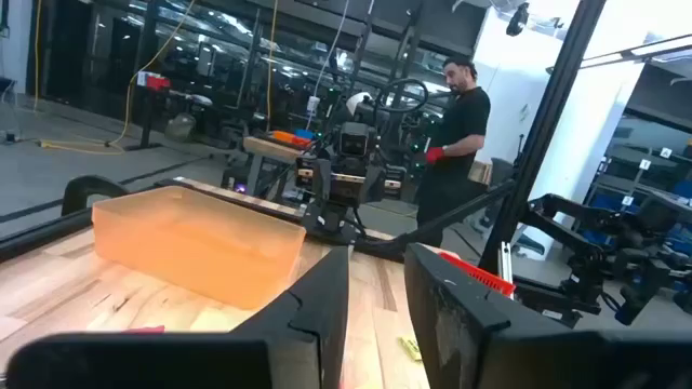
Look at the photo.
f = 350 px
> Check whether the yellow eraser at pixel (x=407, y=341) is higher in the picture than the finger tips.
no
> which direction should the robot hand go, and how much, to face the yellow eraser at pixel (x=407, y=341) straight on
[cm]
6.7 centimeters to the right and 28.3 centimeters down
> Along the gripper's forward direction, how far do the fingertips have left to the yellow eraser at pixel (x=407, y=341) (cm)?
27.5 centimeters
